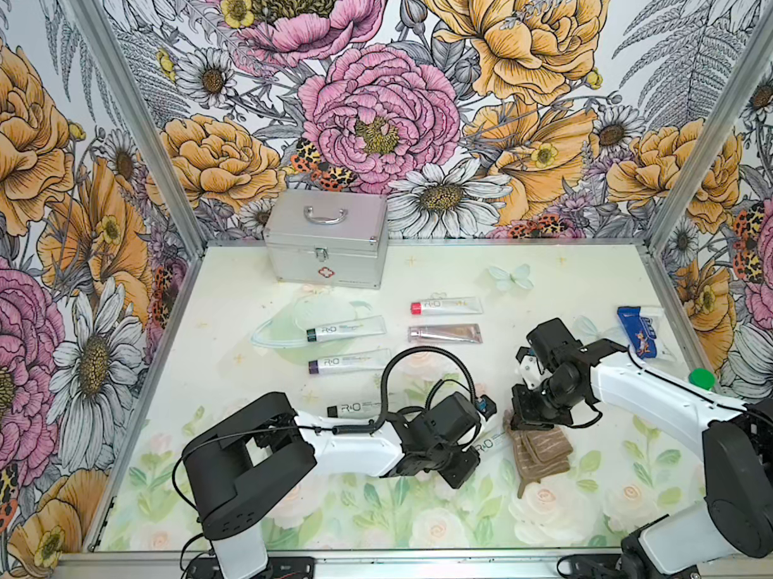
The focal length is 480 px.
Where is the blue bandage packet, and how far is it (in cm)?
(641, 330), 102.7 cm
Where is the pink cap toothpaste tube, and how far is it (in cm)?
(454, 306), 109.2 cm
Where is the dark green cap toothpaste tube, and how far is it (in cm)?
(359, 327), 105.7 cm
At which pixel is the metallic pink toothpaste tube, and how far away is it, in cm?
(465, 332), 105.6 cm
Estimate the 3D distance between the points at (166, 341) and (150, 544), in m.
0.454
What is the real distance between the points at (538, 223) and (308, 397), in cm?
71.6
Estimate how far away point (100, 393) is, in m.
0.882
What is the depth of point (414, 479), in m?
0.860
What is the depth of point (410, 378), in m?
0.985
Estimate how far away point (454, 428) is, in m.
0.705
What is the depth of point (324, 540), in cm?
80.0
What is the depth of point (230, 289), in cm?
116.7
